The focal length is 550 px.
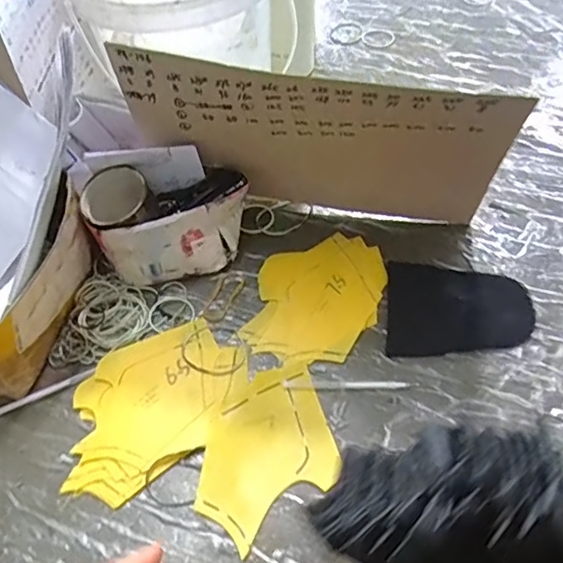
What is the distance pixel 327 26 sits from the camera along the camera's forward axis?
77.7cm

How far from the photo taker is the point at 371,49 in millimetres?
751

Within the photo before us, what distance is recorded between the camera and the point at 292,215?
57.1 cm

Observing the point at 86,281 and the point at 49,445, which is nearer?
the point at 49,445

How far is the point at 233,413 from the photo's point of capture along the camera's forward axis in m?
0.44

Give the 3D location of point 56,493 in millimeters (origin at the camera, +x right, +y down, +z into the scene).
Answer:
(-170, 160, 416)

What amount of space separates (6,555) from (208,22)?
1.545 feet

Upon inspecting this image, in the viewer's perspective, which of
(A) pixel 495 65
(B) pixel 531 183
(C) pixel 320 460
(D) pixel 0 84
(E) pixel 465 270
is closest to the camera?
(C) pixel 320 460

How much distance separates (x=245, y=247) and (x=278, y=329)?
0.10 metres

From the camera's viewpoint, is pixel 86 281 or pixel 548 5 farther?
pixel 548 5

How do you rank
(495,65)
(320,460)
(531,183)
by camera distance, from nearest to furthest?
(320,460) < (531,183) < (495,65)

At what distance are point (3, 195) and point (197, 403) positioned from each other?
0.24m

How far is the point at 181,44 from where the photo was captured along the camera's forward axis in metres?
0.53

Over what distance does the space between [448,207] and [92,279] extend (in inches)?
13.81

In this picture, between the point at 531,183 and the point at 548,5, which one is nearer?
the point at 531,183

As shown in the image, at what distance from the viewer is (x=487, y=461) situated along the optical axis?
0.704 feet

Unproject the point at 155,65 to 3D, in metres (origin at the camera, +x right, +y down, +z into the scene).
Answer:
(-0.096, -0.164, 0.418)

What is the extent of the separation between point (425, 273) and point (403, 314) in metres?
0.05

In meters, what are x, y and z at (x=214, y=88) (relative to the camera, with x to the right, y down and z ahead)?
(-0.051, -0.147, 0.419)

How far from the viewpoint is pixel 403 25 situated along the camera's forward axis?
2.549 feet

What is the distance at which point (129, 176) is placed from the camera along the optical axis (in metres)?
0.51

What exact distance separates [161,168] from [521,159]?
380 mm

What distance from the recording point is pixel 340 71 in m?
0.73
